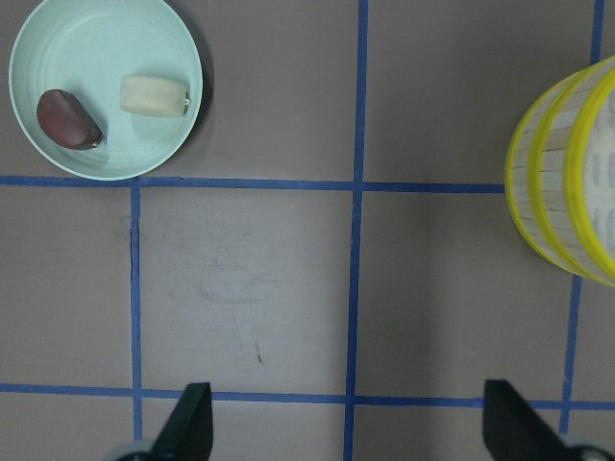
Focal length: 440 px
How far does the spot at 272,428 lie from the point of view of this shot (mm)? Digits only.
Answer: 505
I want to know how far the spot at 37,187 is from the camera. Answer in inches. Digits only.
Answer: 19.1
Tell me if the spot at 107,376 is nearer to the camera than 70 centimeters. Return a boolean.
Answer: true
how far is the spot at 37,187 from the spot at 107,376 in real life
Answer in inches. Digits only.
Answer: 8.8
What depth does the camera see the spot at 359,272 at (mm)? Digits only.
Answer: 486
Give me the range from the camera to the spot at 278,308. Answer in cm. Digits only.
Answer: 49.2
